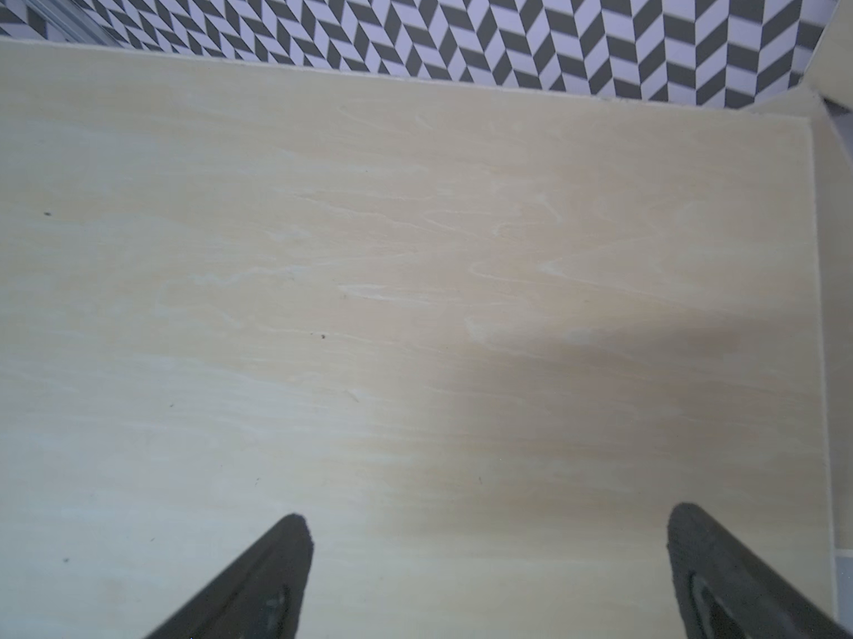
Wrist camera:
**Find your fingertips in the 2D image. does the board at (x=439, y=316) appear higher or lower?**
higher

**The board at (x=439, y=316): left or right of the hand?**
left

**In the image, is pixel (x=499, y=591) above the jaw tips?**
no

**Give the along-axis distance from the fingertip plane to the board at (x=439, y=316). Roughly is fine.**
10 cm

